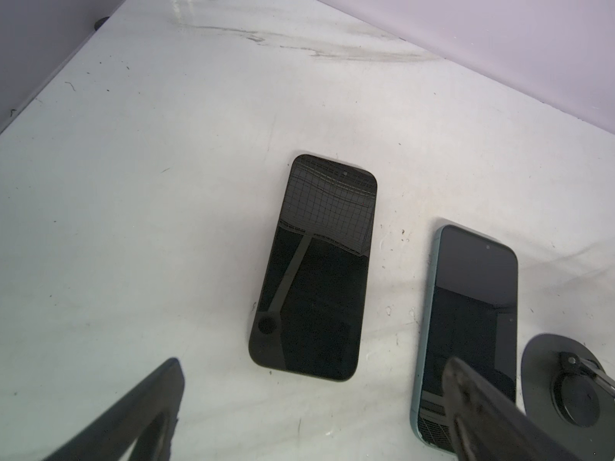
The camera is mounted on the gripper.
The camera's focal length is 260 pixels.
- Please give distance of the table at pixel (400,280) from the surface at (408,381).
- Around 2.6 inches
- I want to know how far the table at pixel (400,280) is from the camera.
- Around 8.0 inches
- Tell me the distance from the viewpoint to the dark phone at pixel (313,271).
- Around 7.4 inches
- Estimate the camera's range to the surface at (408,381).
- Around 7.0 inches
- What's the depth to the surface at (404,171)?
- Around 9.2 inches
